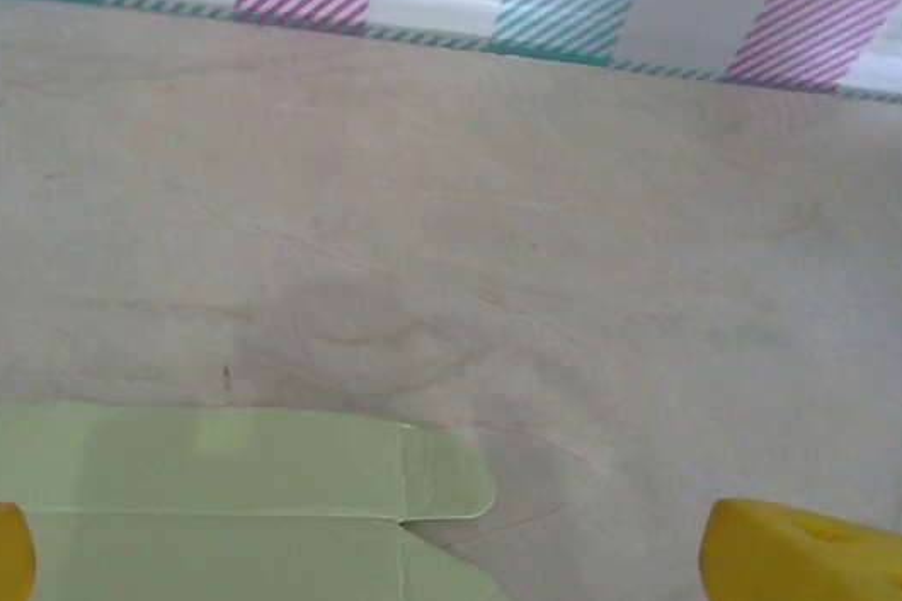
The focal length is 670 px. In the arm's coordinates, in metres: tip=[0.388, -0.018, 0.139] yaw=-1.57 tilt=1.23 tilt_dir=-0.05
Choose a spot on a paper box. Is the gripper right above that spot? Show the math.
Paper box: at (234, 557)
Spot straight below the gripper: below the image
Gap right in the image ≈ -0.023 m
Gap up in the image ≈ 0.043 m
Image right, in the arm's axes = (cos(yaw), sin(yaw)) = (cos(-1.57), sin(-1.57)) = (0.001, -1.000)
Image up, in the arm's axes = (-sin(yaw), cos(yaw)) = (1.000, 0.001)
Move = gap right * image right + gap up * image up = -0.023 * (0.001, -1.000) + 0.043 * (1.000, 0.001) = (0.043, 0.023) m
New position = tip + move = (0.388, -0.018) + (0.043, 0.023) = (0.431, 0.005) m
Length of the move = sqrt(0.043^2 + 0.023^2) = 0.049 m
Lined up (within 0.02 m)? 0.049 >= 0.02, so no
